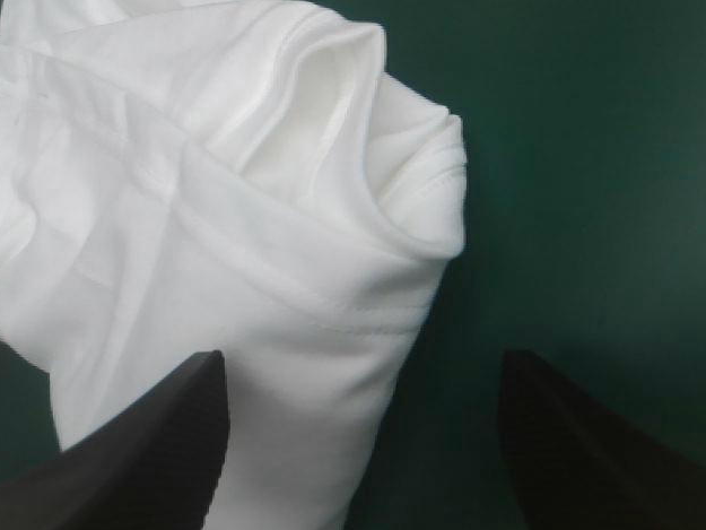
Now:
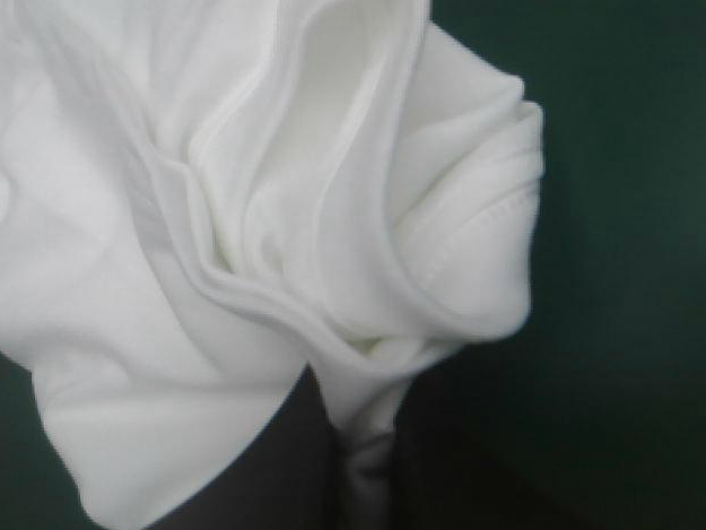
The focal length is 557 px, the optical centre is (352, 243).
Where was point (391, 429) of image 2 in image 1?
on the gripper
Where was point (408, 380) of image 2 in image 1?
on the gripper
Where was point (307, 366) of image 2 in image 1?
moved
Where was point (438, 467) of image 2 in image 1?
on the gripper
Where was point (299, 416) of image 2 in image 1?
on the gripper
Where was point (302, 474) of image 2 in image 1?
on the gripper
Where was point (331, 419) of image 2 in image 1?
on the gripper
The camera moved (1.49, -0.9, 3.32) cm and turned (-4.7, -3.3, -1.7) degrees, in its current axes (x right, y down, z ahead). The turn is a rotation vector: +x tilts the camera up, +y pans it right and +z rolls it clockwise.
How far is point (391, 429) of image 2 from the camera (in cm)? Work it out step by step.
Match in image 1: it moves with the camera, so can't triangulate
Depth ~ 9.3 cm
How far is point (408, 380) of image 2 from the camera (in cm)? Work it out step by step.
Match in image 1: it moves with the camera, so can't triangulate
Depth ~ 10.2 cm
